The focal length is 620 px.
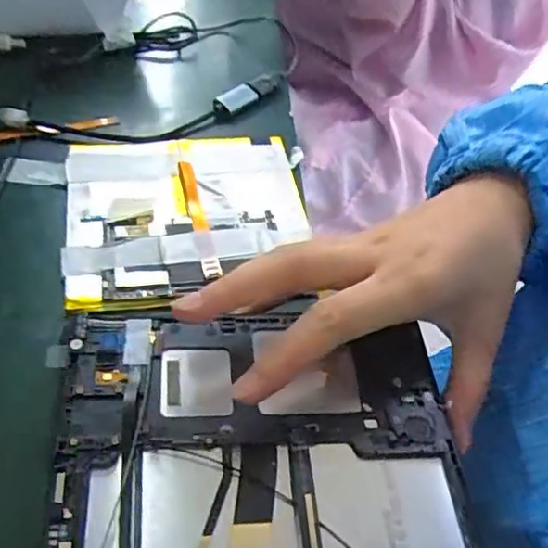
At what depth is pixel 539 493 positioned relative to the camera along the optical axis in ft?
0.771

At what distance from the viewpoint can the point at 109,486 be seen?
214mm

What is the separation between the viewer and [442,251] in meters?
0.246

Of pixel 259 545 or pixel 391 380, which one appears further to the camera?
pixel 391 380

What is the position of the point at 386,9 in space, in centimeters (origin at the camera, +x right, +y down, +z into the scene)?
(10.2, -24.0, 57.3)

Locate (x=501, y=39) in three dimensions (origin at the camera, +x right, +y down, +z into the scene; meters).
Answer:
(0.207, -0.214, 0.578)

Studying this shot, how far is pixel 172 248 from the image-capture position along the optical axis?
316 mm

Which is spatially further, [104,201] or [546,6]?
[546,6]

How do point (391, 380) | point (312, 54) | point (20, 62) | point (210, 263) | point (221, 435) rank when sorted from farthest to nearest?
point (312, 54)
point (20, 62)
point (210, 263)
point (391, 380)
point (221, 435)

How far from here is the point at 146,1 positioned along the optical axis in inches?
20.23

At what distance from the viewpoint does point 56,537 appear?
20.2 cm

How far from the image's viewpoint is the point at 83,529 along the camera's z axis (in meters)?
0.204

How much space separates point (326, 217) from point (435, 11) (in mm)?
291

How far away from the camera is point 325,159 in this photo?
0.746 m

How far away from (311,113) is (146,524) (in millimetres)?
599

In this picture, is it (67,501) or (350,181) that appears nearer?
(67,501)

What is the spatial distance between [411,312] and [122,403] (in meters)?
0.115

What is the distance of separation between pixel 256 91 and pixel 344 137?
35.4cm

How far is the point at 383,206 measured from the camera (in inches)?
31.51

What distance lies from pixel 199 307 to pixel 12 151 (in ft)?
0.682

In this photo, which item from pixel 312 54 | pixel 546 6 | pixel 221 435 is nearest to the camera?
pixel 221 435

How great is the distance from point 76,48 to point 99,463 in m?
0.315

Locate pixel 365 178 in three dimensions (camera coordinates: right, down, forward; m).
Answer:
(0.113, -0.117, 0.770)
